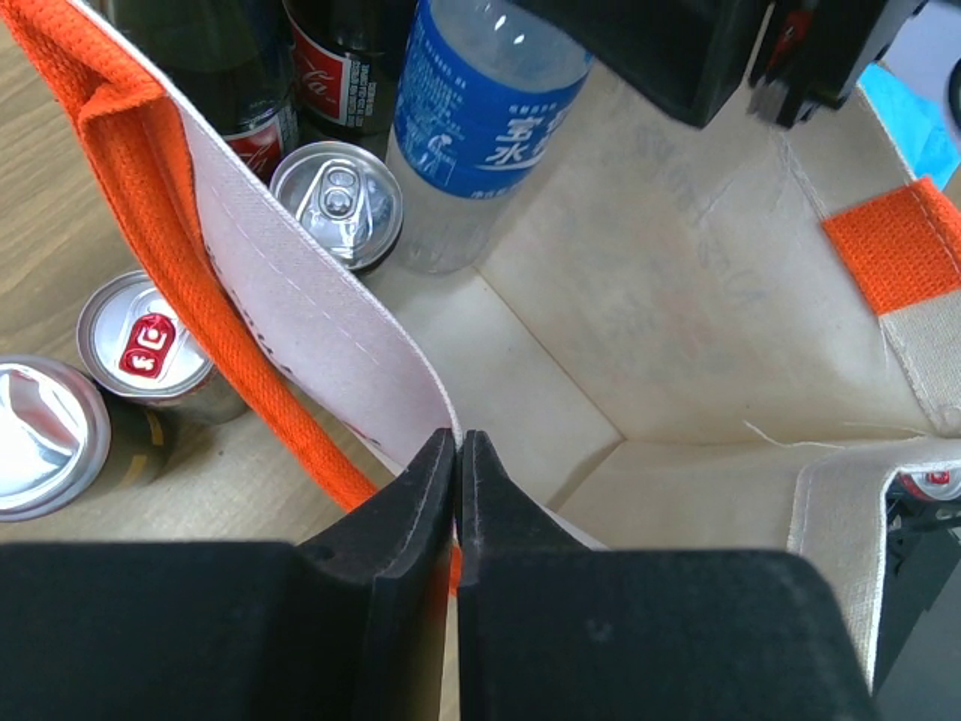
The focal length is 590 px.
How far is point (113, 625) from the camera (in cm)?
3.1
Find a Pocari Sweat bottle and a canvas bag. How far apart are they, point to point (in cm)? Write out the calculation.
Pocari Sweat bottle: at (491, 78), depth ~ 18.3 cm
Canvas bag: at (662, 293), depth ~ 28.8 cm
Gap across the image ~ 10.1 cm
Depth gap = 28.8 - 18.3 = 10.5 cm
Total distance = sqrt(gap across the image**2 + depth gap**2) = sqrt(10.1**2 + 10.5**2) = 14.6 cm
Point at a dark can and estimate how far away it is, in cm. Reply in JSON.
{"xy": [75, 442], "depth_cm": 20.0}
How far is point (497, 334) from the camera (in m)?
0.402
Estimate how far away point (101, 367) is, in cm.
22.1
